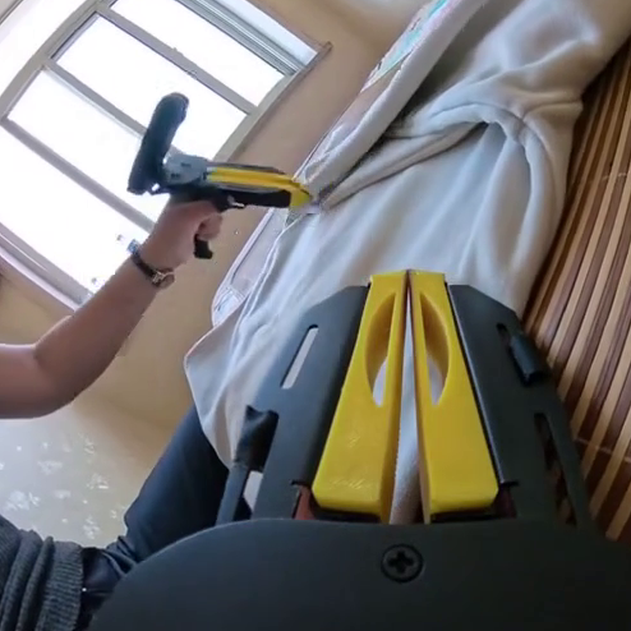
sensor-to-surface at (210, 100) distance:
6 ft
depth at the surface at (87, 284):
6 ft
the surface at (261, 127) depth value:
6 ft
the surface at (273, 92) ↔ the surface at (87, 284) distance:
5 ft
the surface at (243, 152) distance to camera:
6 ft
depth of the surface at (273, 92):
6 ft
